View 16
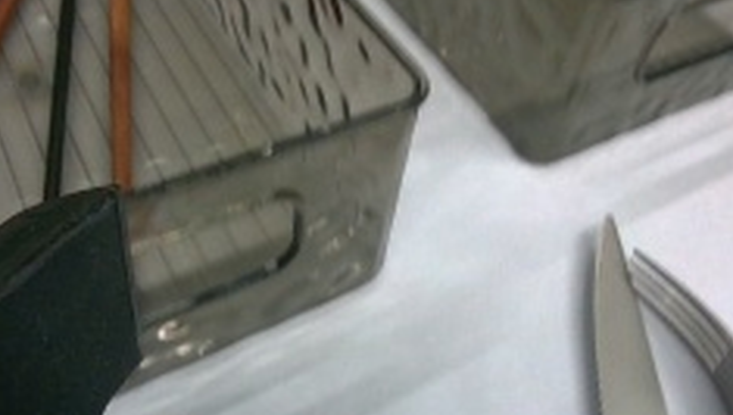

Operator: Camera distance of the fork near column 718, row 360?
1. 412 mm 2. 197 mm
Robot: 2
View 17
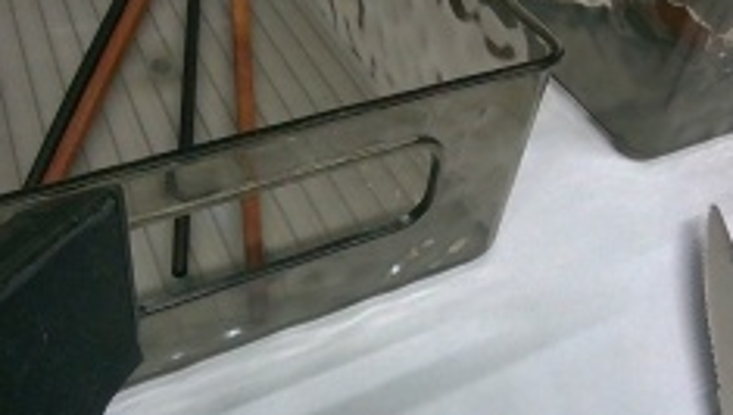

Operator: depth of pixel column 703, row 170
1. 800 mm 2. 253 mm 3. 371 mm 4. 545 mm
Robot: 2
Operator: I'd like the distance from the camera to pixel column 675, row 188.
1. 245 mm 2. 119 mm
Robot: 1
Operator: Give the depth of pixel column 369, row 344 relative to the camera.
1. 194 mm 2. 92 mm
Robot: 1
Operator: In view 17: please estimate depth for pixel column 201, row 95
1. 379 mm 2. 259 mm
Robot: 2
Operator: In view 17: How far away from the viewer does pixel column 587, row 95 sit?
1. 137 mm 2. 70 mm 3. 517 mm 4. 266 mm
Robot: 4
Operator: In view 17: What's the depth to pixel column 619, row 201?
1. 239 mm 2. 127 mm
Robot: 1
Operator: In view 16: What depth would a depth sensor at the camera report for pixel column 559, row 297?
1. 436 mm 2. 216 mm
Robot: 2
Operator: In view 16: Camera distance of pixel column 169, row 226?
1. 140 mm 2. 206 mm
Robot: 1
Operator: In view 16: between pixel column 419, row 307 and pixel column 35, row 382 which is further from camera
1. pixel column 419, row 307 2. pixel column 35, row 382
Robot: 1
